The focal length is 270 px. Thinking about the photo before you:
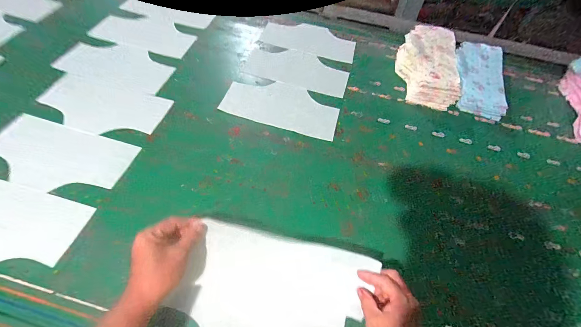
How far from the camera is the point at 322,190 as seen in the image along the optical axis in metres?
0.641

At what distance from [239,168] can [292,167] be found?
0.427ft

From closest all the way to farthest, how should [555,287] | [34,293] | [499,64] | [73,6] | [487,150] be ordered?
[34,293], [555,287], [487,150], [499,64], [73,6]

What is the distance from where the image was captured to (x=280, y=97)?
804 millimetres

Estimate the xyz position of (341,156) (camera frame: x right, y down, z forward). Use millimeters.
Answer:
(132, -18, 693)

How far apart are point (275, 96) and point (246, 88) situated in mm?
88

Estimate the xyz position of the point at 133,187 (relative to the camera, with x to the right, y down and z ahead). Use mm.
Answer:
(-350, 53, 599)

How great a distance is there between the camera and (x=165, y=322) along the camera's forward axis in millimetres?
460

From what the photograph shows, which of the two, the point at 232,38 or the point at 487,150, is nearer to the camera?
the point at 487,150

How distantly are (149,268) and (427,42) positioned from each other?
3.258ft

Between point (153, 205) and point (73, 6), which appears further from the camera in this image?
point (73, 6)

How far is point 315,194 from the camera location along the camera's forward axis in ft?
2.075

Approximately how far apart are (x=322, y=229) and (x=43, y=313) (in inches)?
20.45

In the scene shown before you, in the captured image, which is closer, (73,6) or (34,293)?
(34,293)

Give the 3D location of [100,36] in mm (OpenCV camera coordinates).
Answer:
(-635, -426, 900)

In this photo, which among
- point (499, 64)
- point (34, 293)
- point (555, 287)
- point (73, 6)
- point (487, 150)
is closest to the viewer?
point (34, 293)

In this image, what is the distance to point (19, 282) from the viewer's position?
48.5 cm

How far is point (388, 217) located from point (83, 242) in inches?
25.06

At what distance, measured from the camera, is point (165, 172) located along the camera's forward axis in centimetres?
62.8

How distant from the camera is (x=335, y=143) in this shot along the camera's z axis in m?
0.711

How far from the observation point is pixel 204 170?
0.645 meters

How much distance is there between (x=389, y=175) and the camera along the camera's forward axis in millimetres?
680

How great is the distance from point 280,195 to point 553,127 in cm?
85.0
